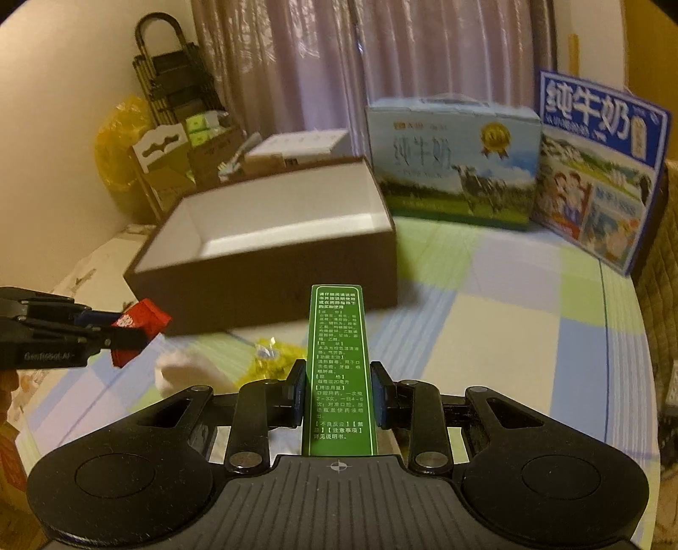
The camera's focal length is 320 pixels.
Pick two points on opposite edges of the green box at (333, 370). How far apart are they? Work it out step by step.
Real size ≈ 2.6 cm
Edge pixels: (307, 370), (369, 370)
Size in pixels = 369 - 307 = 62 px
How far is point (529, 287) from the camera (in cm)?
38.2
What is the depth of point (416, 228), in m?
0.524
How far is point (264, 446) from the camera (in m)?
0.063
